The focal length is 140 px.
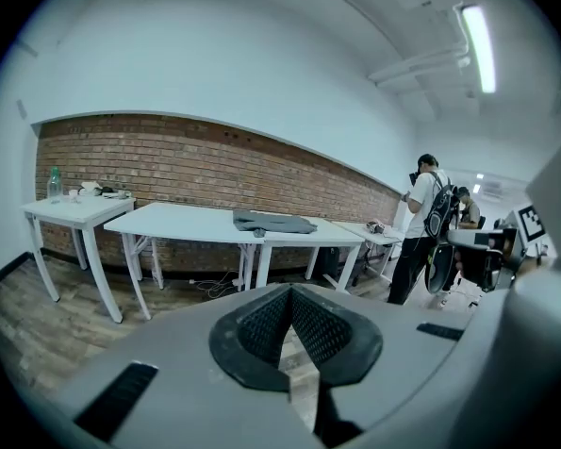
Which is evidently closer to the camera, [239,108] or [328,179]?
[239,108]

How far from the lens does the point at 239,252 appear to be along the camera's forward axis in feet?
4.438

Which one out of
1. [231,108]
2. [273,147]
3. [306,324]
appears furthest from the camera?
[273,147]

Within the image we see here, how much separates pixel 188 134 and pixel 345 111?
156.3 centimetres

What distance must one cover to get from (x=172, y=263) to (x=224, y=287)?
54.1cm

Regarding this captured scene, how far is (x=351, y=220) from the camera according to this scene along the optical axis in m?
1.893

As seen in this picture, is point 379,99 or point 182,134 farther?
point 379,99

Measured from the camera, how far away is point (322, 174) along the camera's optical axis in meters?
1.487

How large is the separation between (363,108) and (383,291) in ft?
7.857

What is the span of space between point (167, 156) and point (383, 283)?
292.5 centimetres

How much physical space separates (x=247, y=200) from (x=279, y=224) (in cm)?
53.9

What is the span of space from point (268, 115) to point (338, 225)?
1192mm

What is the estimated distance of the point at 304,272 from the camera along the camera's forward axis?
1.787m

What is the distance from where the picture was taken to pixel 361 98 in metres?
1.208

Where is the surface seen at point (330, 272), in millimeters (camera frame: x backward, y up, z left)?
(-1717, -617, -633)

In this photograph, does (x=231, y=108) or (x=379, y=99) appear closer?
(x=231, y=108)

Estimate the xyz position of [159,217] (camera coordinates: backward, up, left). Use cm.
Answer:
(-67.9, 3.2, 68.8)

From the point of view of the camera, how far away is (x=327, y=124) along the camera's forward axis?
1.173 meters

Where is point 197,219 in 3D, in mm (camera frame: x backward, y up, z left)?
(-794, 27, 500)

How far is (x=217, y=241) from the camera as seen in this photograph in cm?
60.7

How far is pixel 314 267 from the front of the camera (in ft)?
5.659

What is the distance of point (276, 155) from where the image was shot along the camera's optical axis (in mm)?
1229

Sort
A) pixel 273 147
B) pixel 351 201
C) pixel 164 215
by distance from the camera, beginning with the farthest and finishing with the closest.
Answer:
pixel 351 201 > pixel 273 147 > pixel 164 215
